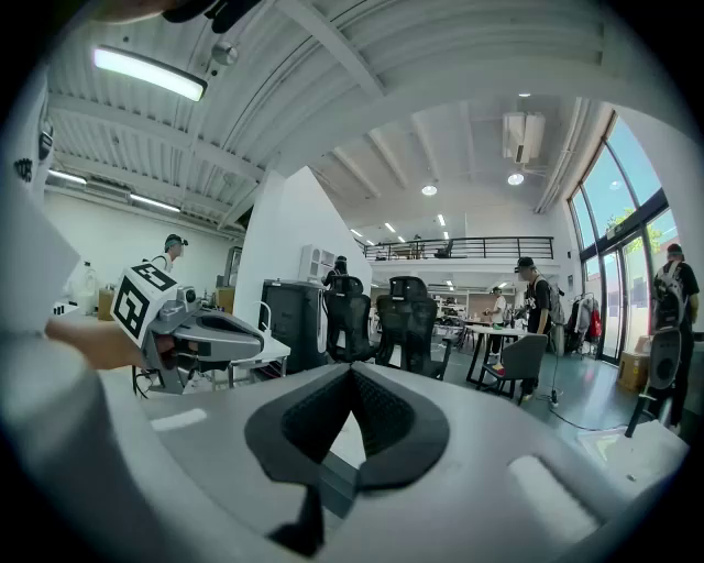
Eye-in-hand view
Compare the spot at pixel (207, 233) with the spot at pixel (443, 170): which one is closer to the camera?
spot at pixel (207, 233)
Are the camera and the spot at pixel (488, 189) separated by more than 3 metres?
yes
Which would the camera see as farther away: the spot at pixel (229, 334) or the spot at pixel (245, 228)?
spot at pixel (245, 228)
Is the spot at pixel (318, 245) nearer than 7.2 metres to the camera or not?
yes
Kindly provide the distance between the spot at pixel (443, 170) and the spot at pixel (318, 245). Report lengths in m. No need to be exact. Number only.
5.1
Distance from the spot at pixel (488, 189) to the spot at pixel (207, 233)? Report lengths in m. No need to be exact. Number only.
8.6
